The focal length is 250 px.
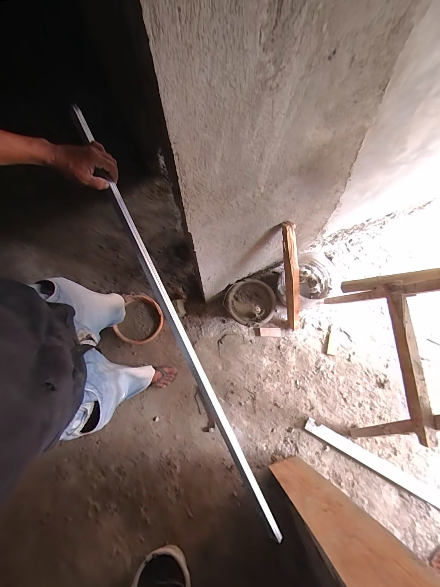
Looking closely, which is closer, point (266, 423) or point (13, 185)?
point (266, 423)

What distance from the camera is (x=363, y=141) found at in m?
0.678

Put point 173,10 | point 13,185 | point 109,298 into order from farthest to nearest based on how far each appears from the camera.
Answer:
point 13,185
point 109,298
point 173,10

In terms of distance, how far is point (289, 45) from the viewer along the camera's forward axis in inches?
15.67

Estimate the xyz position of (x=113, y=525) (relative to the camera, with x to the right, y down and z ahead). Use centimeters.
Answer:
(-48.0, 104.1, 112.7)

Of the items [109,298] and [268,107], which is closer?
[268,107]

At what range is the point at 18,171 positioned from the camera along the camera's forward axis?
1509 mm

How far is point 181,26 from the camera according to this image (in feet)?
0.983

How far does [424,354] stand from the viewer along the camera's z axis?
54.62 inches

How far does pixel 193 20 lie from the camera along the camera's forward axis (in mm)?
299

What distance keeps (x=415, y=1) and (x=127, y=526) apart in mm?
1841

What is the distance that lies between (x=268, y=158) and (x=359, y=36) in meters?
0.231

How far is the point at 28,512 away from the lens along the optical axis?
3.701 feet

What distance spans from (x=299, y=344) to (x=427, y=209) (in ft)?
3.666

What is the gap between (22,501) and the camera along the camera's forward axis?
1138 millimetres

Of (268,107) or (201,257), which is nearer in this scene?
(268,107)

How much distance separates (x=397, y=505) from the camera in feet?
3.753

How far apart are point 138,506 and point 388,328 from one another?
1.547 m

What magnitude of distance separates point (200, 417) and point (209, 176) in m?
1.118

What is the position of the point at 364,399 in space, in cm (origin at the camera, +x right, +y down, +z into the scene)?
(74.2, 54.6, 128.7)

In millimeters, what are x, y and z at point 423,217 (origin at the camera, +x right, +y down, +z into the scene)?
(1237, -466, 1528)

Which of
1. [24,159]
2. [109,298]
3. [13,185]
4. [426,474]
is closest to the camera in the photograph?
[24,159]

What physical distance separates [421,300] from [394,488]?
986 millimetres
